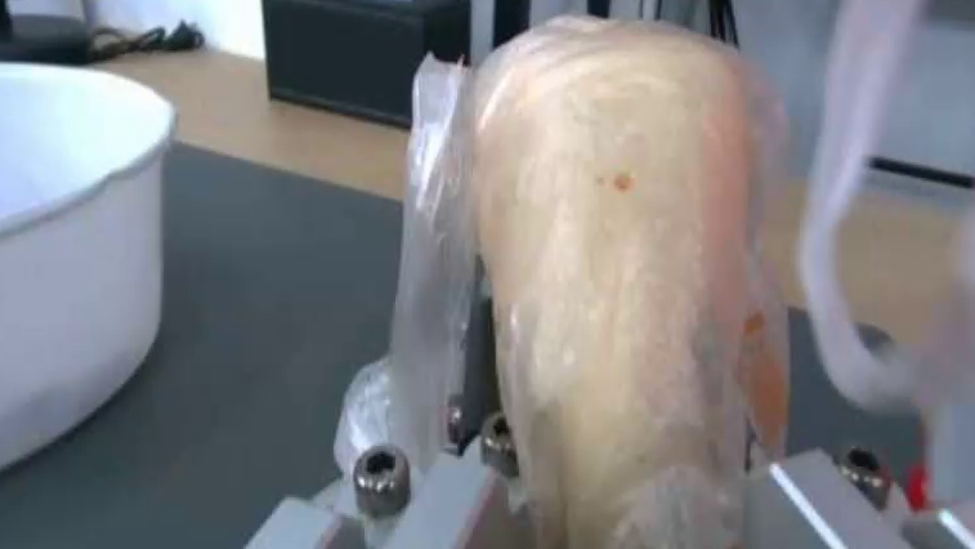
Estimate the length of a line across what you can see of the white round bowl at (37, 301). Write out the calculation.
Real size ≈ 19.9 cm
Edge pixels: (37, 67), (37, 447)
Apparent size = 447 − 67 = 380 px
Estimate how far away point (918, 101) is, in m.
2.483
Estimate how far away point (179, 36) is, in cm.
86.0
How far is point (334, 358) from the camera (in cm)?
36.5
